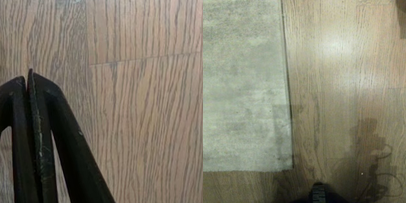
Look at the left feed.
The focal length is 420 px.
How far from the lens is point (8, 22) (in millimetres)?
452

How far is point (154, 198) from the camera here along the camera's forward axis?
0.577 metres

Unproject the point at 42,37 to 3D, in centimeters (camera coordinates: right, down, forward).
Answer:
(-6.8, -7.2, 46.6)

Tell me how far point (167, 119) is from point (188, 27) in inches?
4.37

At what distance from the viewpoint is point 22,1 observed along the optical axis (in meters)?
0.447

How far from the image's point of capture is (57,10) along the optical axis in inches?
18.08

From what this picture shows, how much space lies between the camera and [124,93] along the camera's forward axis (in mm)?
512

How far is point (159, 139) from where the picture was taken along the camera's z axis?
0.546m

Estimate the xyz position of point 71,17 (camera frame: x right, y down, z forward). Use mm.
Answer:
(-36, -93, 466)

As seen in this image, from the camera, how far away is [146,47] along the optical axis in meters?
0.499

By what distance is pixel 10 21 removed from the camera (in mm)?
451

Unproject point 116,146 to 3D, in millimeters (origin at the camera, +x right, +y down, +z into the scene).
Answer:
(15, 54, 536)

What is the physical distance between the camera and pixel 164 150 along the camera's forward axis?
1.816 ft
